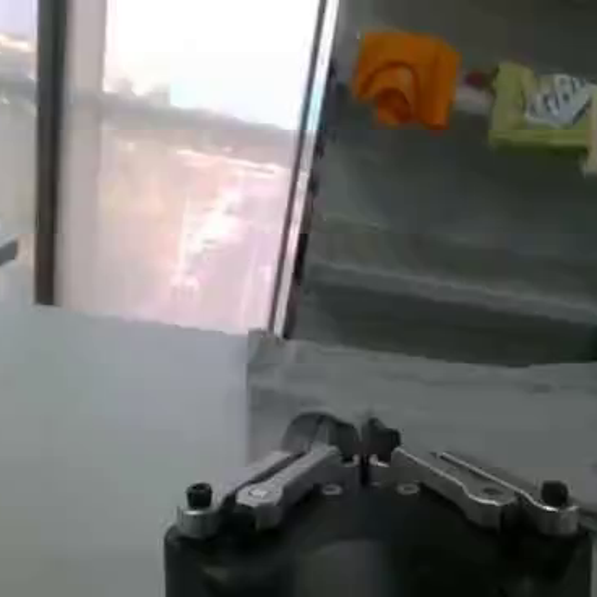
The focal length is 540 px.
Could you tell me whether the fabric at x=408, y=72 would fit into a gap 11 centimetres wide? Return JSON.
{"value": false}

